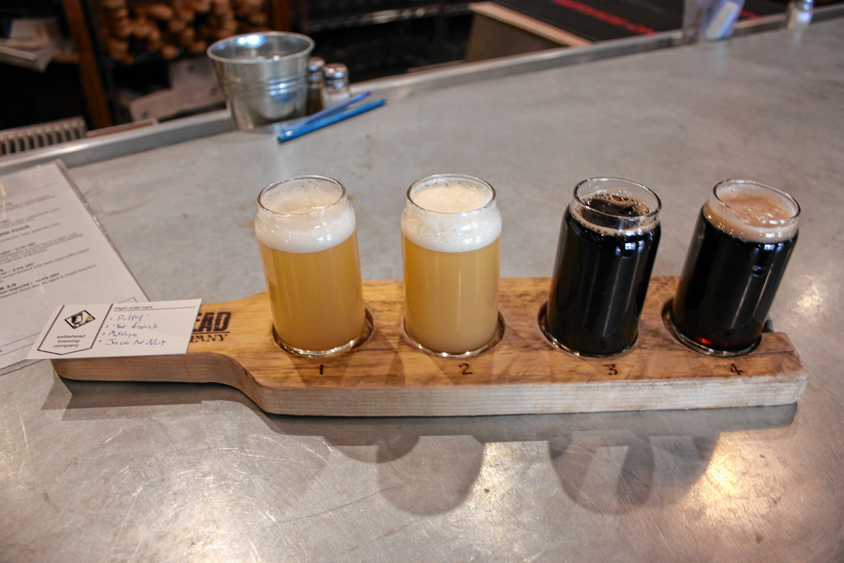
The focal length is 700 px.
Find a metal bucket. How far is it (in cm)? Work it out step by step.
Position in the image: (263, 76)
Edges: (235, 35), (292, 117)
Span in pixels = sqrt((292 - 235)^2 + (117 - 35)^2) = 100 px
Real span: about 9.6 cm
Depth = focal length * real span / span in pixels = 700 * 9.6 / 100 = 67.2 cm
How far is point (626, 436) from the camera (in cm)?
37.6
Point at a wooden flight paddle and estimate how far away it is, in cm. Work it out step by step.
Position in the image: (472, 377)
Edges: (56, 362), (806, 372)
Span in pixels = sqrt((806 - 56)^2 + (372 - 362)^2) = 750 px
Real span: about 41.5 cm
Depth = focal length * real span / span in pixels = 700 * 41.5 / 750 = 38.7 cm
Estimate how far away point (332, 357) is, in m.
0.394
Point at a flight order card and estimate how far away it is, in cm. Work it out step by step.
Position in the image: (117, 331)
Edges: (36, 339), (195, 321)
Span in pixels = sqrt((195 - 36)^2 + (339 - 321)^2) = 160 px
Real span: about 9.1 cm
Depth = focal length * real span / span in pixels = 700 * 9.1 / 160 = 39.8 cm
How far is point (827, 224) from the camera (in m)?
0.547
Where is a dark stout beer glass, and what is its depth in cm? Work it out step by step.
Position in the image: (603, 266)
Edges: (584, 355), (621, 180)
Span in pixels = sqrt((621 - 584)^2 + (355 - 180)^2) = 179 px
Real span: about 9.5 cm
Depth = focal length * real span / span in pixels = 700 * 9.5 / 179 = 37.2 cm
